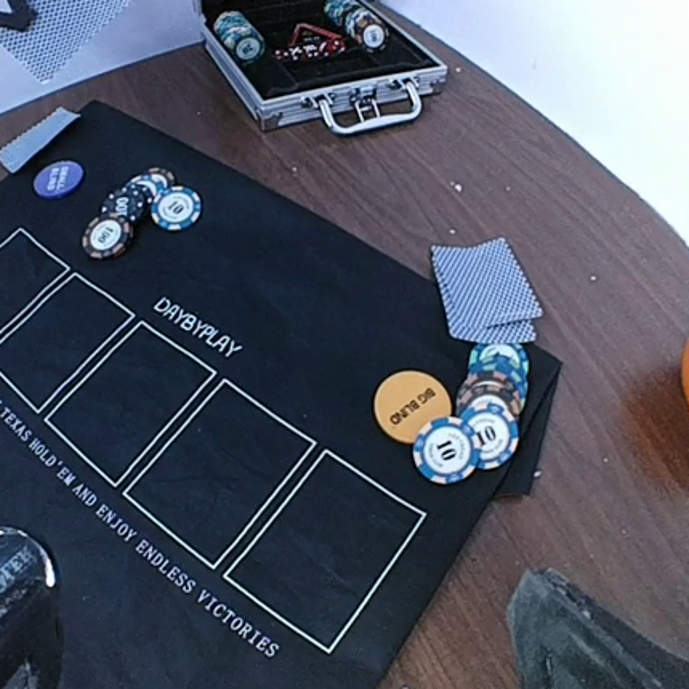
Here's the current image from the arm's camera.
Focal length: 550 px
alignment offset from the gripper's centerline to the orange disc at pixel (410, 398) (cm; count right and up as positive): [8, -9]
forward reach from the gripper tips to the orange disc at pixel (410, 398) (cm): 22
